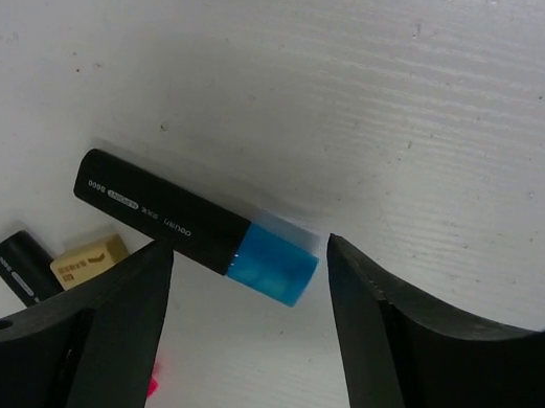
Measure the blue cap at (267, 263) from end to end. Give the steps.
True size ≈ 3.2 cm
Opposite edges: (239, 249), (307, 283)
Size in the image = √((307 − 239)² + (283 − 249)²) = 76 px
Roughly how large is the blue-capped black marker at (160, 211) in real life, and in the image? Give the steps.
True size ≈ 10.4 cm
Opposite edges: (79, 171), (308, 283)
Size in the image = √((308 − 79)² + (283 − 171)²) = 255 px
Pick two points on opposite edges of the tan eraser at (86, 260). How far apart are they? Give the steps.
True size ≈ 3.5 cm
Opposite edges: (56, 276), (123, 242)
Size in the image = √((123 − 56)² + (276 − 242)²) = 75 px
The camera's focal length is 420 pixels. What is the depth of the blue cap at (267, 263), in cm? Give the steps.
Depth = focal length × true size / size in the image = 420 × 3.2 / 76 = 17.7 cm
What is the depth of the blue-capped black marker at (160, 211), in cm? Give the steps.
Depth = focal length × true size / size in the image = 420 × 10.4 / 255 = 17.1 cm
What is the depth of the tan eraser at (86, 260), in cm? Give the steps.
Depth = focal length × true size / size in the image = 420 × 3.5 / 75 = 19.6 cm
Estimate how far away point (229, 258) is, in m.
0.168
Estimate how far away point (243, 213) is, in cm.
17.9
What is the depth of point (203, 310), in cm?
20.2
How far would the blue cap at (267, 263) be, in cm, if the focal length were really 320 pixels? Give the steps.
Depth = focal length × true size / size in the image = 320 × 3.2 / 76 = 13.5 cm
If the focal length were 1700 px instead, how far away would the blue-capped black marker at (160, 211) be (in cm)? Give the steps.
Depth = focal length × true size / size in the image = 1700 × 10.4 / 255 = 69.3 cm
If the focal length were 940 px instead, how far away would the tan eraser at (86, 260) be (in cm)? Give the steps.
Depth = focal length × true size / size in the image = 940 × 3.5 / 75 = 43.9 cm
